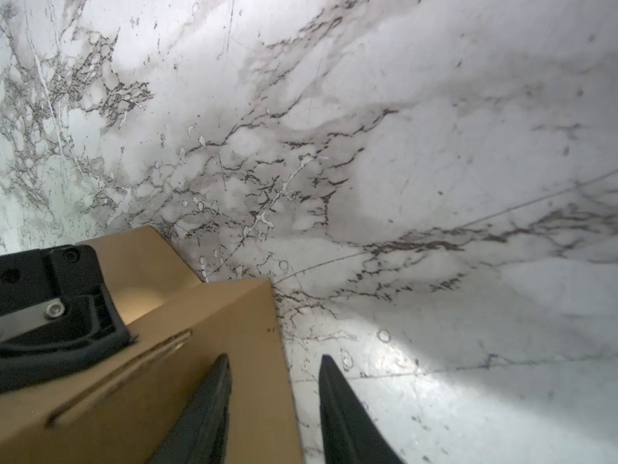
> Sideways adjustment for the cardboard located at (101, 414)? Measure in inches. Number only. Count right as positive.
-1.7
